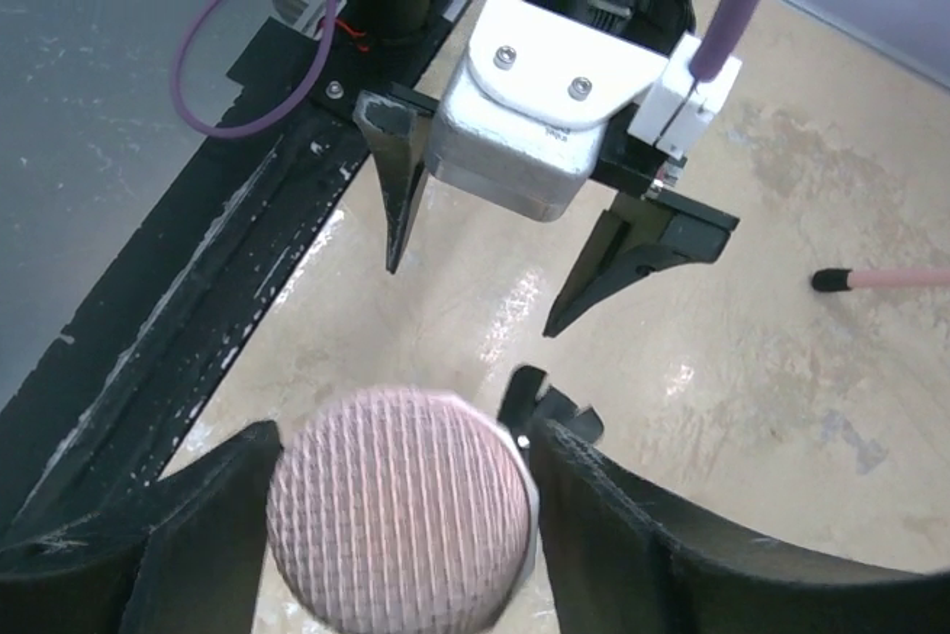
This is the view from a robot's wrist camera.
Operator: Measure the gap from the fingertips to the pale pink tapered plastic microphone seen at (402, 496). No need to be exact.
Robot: approximately 26mm
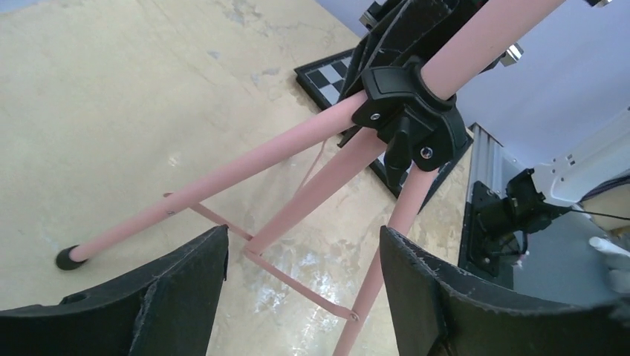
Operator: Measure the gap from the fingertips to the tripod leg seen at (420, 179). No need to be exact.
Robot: approximately 69mm
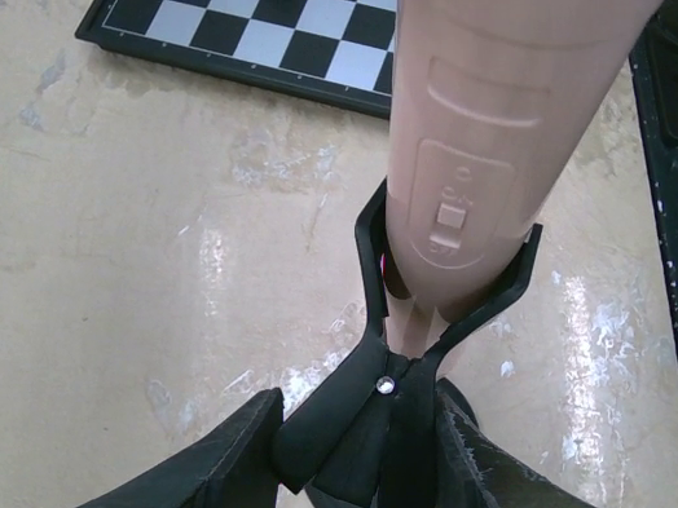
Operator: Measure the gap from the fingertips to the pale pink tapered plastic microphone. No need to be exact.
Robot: approximately 97mm
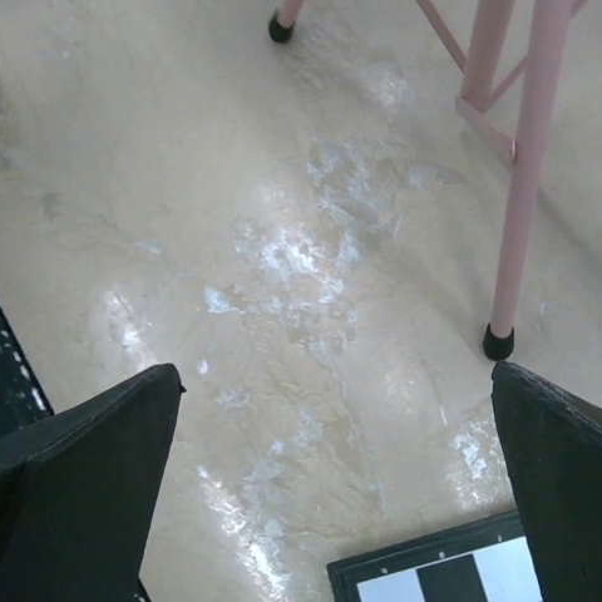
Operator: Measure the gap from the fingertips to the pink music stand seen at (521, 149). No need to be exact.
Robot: approximately 159mm
